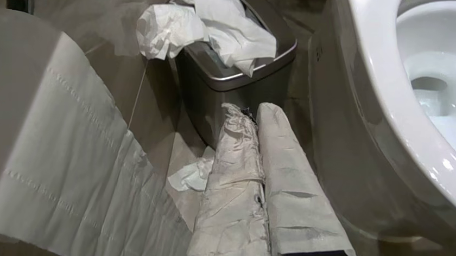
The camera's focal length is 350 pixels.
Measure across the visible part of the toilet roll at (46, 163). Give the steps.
Actual span ≈ 10.2 cm
Opposite edges: (23, 241), (81, 50)
Span in pixels = sqrt((81 - 23)^2 + (241 - 50)^2) = 200 px
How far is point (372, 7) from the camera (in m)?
0.449
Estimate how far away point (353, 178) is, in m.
0.642
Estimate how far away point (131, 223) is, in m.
0.309
